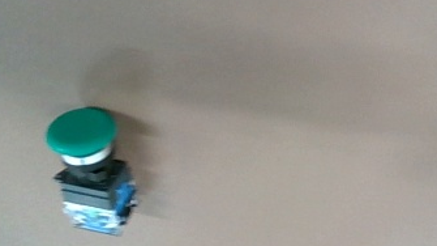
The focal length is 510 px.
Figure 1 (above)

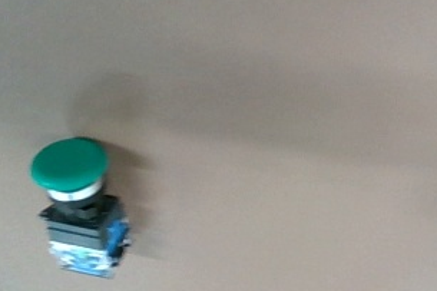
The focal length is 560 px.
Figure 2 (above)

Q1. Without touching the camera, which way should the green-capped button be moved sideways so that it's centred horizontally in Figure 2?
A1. Right

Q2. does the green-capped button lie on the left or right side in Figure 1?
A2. Left

